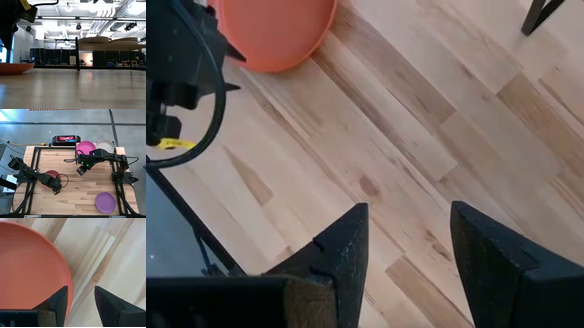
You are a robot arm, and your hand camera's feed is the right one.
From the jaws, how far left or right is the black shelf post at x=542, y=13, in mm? 172 millimeters to the right
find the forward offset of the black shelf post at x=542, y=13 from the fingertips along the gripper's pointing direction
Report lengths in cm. 28.1 centimeters
